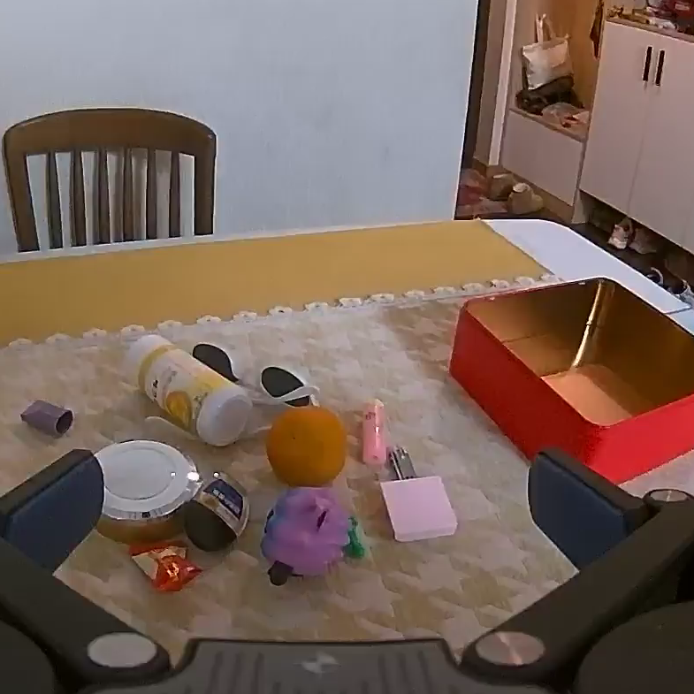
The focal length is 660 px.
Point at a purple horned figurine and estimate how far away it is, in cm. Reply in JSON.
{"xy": [306, 528], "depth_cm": 33.9}
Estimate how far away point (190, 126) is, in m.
1.174
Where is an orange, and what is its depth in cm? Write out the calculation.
Position in the image: (306, 444)
Endpoints: (266, 446), (347, 446)
Size in pixels = 347 − 266 = 81 px
Physical size ≈ 5.1 cm
Depth = focal length × physical size / size in pixels = 660 × 5.1 / 81 = 41.6 cm
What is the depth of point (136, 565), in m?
0.356
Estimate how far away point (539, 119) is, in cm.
299.9
